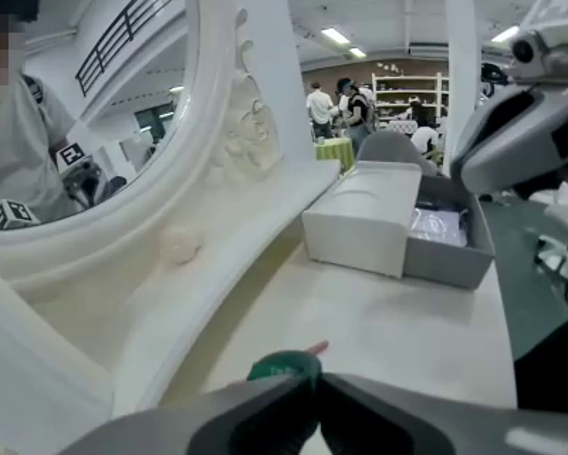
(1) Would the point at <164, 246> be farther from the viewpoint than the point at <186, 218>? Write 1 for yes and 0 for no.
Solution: 0
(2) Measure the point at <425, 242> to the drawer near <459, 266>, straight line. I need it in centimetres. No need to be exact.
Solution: 5
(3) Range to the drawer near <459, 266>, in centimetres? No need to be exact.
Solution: 20
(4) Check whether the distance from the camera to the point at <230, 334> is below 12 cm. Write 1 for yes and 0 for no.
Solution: 0
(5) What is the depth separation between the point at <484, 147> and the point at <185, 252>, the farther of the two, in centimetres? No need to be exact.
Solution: 14
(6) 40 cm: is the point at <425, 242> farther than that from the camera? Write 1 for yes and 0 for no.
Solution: 0
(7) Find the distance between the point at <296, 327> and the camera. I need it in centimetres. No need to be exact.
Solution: 23
